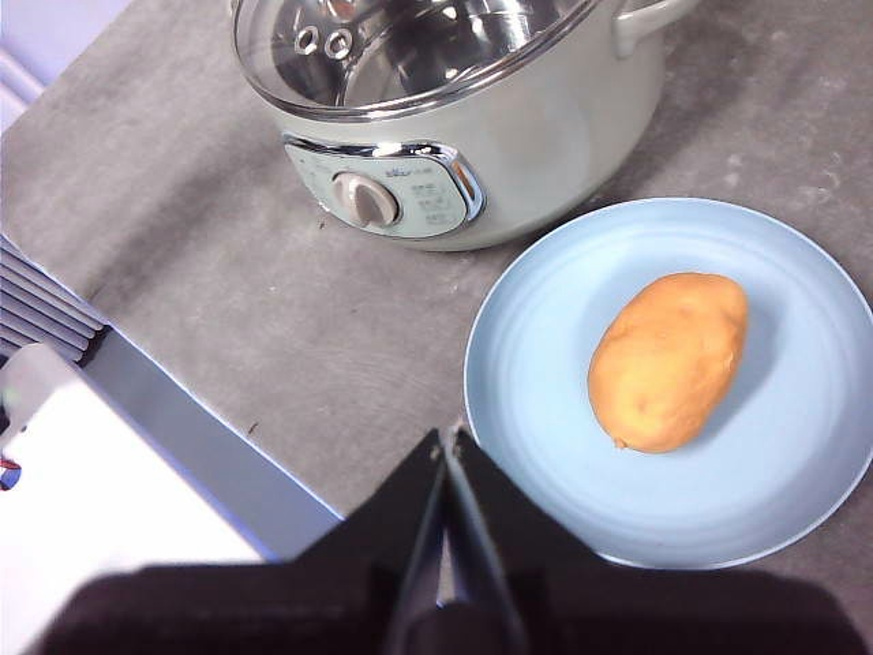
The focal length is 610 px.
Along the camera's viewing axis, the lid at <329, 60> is 0.404 m out.
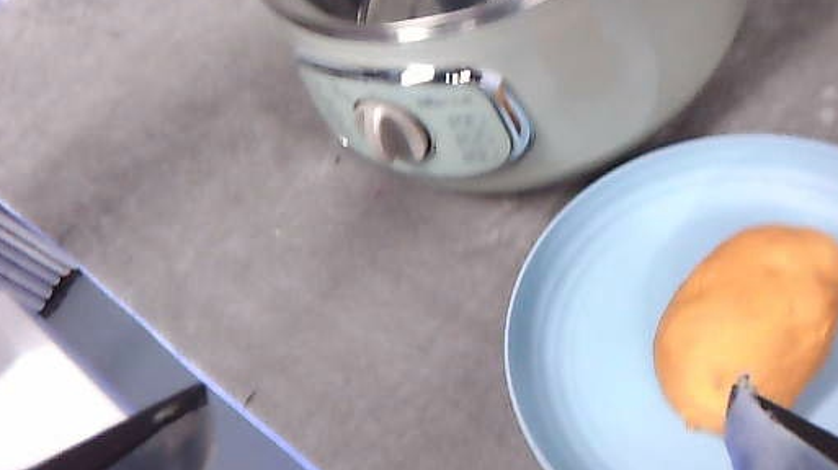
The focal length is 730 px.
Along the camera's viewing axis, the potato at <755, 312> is 0.275 m out.
